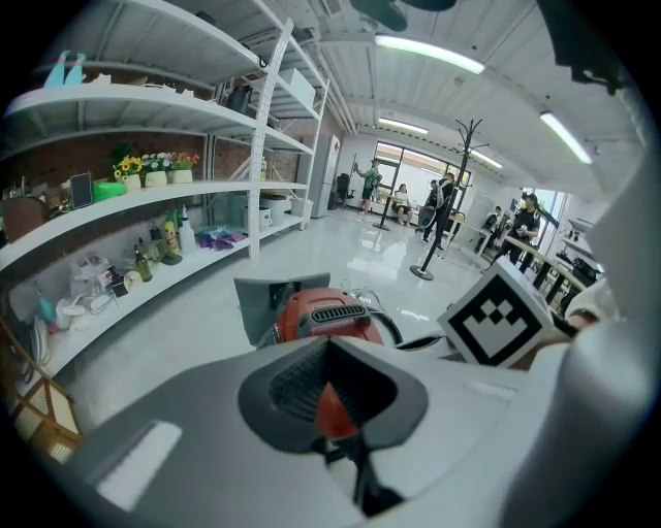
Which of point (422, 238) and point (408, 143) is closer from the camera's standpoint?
point (422, 238)

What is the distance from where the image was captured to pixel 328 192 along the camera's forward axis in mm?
2851

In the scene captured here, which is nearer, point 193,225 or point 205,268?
point 205,268

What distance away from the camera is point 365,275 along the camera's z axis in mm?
1301

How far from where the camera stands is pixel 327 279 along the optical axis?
456 millimetres

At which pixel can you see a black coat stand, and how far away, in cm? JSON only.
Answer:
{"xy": [454, 196], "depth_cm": 115.8}

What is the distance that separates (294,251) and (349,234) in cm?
109.9

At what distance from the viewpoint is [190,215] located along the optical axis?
104.1 centimetres

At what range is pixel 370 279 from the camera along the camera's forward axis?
1.260m

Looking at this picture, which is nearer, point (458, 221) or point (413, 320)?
point (413, 320)

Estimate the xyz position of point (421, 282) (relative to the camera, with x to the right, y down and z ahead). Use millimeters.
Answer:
(912, 141, 1406)

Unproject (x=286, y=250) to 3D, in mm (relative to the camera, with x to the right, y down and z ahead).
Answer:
(-400, -168, 1450)

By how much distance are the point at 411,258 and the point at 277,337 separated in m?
2.092

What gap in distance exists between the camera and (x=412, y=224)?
4.773 meters

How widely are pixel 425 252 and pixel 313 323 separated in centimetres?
270.5

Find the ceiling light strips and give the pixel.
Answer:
(432, 53)

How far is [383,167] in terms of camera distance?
14.803 ft

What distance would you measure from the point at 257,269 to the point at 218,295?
347 mm

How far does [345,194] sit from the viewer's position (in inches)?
184.83
